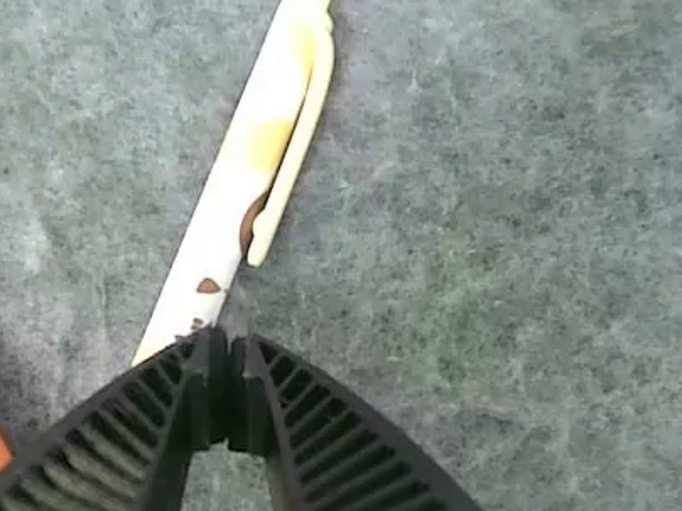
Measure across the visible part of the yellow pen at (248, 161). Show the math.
Real span ≈ 1.5 cm
Opposite edges: (220, 150), (297, 181)
Span in pixels = √((297 − 220)² + (181 − 150)²) = 83 px
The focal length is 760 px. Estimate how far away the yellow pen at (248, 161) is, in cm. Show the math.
Distance from the camera = focal length × real span ÷ span in pixels = 760 × 1.5 ÷ 83 = 13.7 cm
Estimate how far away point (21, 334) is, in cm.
14.1
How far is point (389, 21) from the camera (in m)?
0.151
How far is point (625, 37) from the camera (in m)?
0.150
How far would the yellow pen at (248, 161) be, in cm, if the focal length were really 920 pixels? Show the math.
Distance from the camera = focal length × real span ÷ span in pixels = 920 × 1.5 ÷ 83 = 16.6 cm
